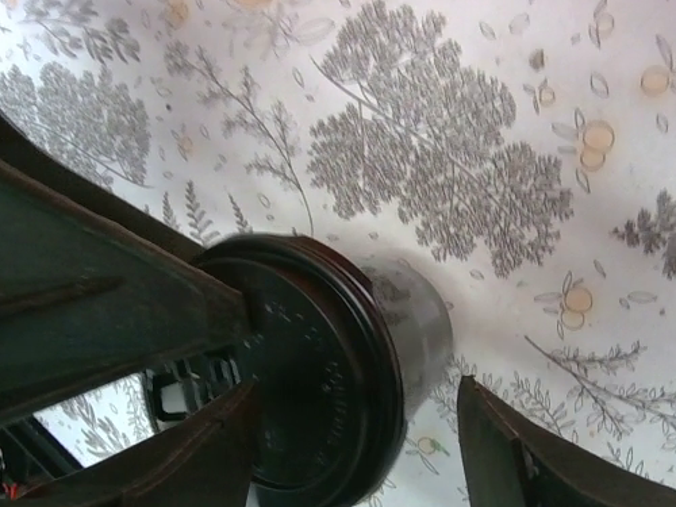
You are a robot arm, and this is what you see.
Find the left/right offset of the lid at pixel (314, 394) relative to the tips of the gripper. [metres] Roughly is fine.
0.01 m to the left.
